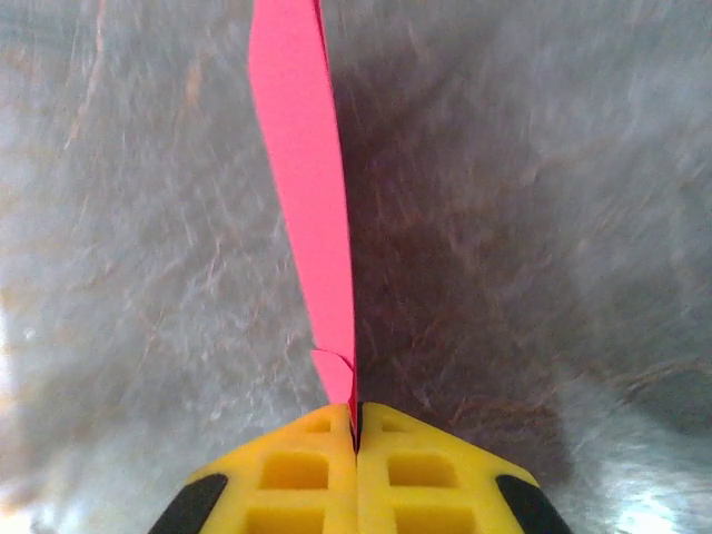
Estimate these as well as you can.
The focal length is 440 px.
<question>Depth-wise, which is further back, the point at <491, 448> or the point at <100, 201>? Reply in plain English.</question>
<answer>Probably the point at <100, 201>.</answer>
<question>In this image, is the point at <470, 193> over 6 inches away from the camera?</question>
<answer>No</answer>
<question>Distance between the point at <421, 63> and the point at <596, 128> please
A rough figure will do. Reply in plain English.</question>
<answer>Around 2 inches.</answer>
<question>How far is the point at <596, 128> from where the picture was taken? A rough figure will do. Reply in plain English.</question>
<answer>4 inches or so.</answer>
